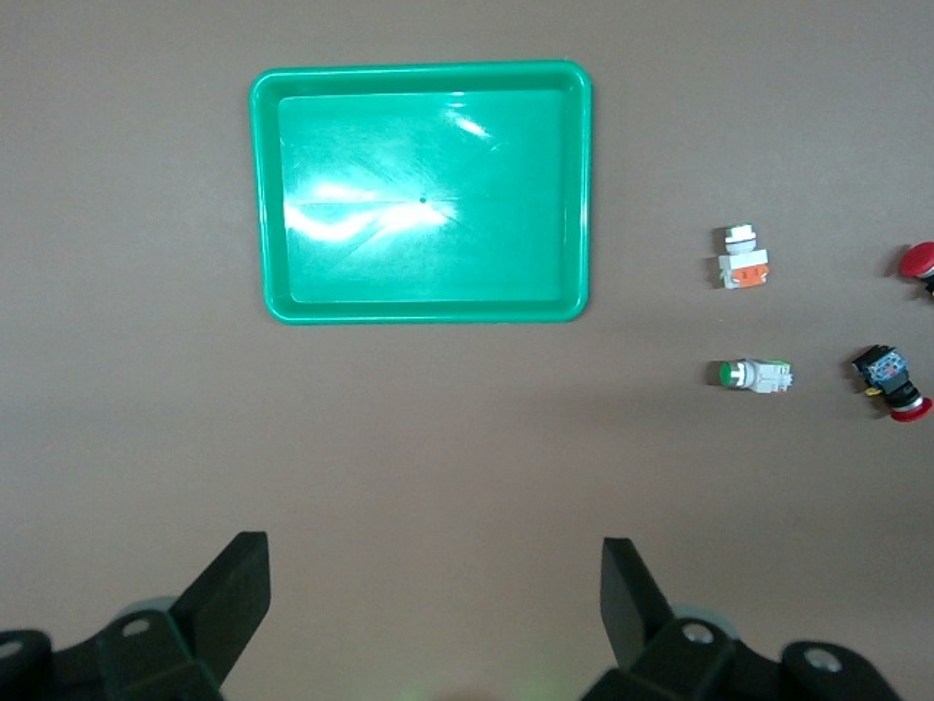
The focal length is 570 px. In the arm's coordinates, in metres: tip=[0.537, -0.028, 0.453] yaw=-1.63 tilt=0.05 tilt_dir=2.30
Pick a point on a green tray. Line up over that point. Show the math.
Green tray: at (423, 313)
Going straight down, the gripper lands at: (478, 360)
Error right in the image ~ -0.056 m
Error up in the image ~ 0.054 m
Image right, in the arm's axes = (cos(yaw), sin(yaw)) = (cos(-1.63), sin(-1.63)) = (-0.059, -0.998)
Image up, in the arm's axes = (-sin(yaw), cos(yaw)) = (0.998, -0.059)
Move = error right * image right + error up * image up = -0.056 * (-0.059, -0.998) + 0.054 * (0.998, -0.059) = (0.057, 0.053) m
Target = tip + move = (0.537, -0.028) + (0.057, 0.053) = (0.594, 0.025) m
Length of the move = sqrt(0.057**2 + 0.053**2) = 0.078 m
Already lined up (within 0.02 m)? 0.078 >= 0.02, so no
